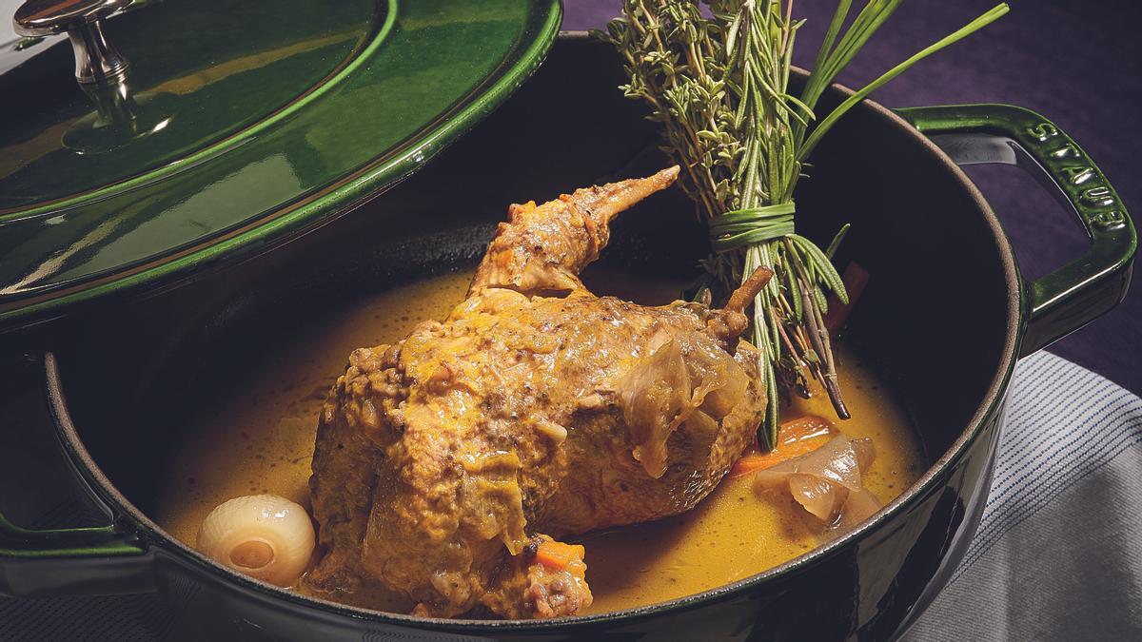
the enameled pot rim camera distance: 14.7 in
width across the pearl onion: 1.2 in
the cooked onion piece at (x=828, y=482) measured width: 1.1 in
range to the sliced carrot at (x=787, y=444): 19.5 in
